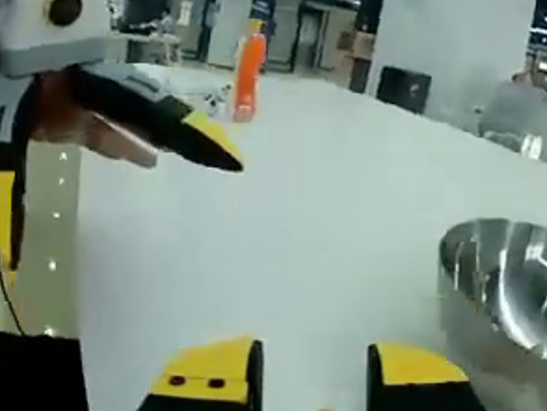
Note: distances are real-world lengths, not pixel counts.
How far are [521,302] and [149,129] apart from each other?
1.014ft

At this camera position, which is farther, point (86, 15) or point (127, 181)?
point (127, 181)

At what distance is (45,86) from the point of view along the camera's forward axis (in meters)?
0.231

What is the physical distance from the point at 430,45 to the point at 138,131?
3178 millimetres

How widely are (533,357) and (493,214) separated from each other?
462mm

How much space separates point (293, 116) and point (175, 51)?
524.0 centimetres

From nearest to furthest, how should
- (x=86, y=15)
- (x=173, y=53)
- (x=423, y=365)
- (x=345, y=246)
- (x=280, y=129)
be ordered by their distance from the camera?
(x=423, y=365) < (x=86, y=15) < (x=345, y=246) < (x=280, y=129) < (x=173, y=53)

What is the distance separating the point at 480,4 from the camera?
251.3 centimetres

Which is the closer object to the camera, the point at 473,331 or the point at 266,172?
the point at 473,331

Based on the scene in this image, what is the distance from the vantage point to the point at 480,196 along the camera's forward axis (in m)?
0.618

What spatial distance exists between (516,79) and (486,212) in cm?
246.3

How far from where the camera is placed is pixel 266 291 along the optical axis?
0.326 metres

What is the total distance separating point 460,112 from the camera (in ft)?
9.039

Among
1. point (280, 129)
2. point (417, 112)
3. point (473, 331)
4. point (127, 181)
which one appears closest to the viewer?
point (473, 331)

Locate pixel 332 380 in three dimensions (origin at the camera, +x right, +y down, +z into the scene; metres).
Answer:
(0.036, 0.117, 0.240)

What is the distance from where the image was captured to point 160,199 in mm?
457

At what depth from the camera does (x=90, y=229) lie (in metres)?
0.368

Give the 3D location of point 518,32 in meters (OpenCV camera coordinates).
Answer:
(2.194, -1.519, 2.780)

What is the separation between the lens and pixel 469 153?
0.931 m

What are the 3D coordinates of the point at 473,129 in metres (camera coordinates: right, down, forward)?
(1.500, -0.550, 2.639)

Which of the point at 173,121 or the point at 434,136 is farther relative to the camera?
the point at 434,136

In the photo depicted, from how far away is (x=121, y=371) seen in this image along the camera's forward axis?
22.2cm

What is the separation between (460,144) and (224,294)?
0.930 m
